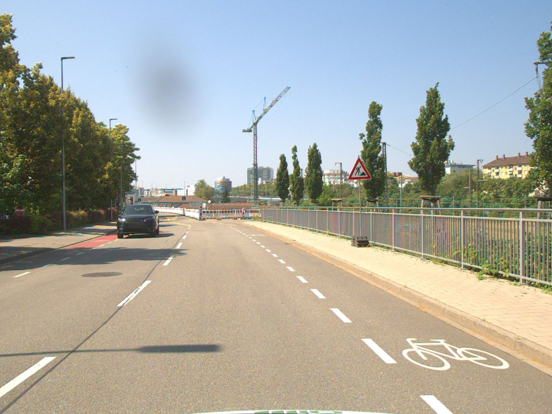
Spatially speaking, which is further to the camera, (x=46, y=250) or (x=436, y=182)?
(x=46, y=250)

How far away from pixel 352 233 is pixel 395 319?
1515 cm

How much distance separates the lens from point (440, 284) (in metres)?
10.1

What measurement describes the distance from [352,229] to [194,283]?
12.7 m

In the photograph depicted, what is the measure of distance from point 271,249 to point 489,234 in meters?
9.54

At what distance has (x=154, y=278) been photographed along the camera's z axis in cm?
1170

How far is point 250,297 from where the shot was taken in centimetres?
939

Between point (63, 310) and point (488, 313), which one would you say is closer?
point (488, 313)

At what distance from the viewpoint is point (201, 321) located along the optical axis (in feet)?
24.3

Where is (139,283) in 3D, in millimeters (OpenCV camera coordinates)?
(-2716, 1447, 11044)

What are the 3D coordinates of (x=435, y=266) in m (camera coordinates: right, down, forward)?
(3.65, 1.29, 12.82)

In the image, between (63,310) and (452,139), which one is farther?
(452,139)

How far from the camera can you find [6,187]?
94.4ft

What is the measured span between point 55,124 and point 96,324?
95.2 feet

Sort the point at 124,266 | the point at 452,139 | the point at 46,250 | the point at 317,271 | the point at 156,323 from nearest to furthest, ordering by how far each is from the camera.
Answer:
1. the point at 156,323
2. the point at 317,271
3. the point at 124,266
4. the point at 452,139
5. the point at 46,250

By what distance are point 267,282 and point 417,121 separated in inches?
378

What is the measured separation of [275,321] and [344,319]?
3.07 feet

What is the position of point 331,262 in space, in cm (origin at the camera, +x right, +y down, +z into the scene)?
(157, 148, 1568)

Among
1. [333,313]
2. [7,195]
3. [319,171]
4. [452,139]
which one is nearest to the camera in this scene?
[333,313]

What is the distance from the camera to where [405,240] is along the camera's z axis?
54.0 feet

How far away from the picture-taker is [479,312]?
24.8 feet

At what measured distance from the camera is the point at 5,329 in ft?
23.0

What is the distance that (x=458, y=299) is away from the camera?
8.56 metres
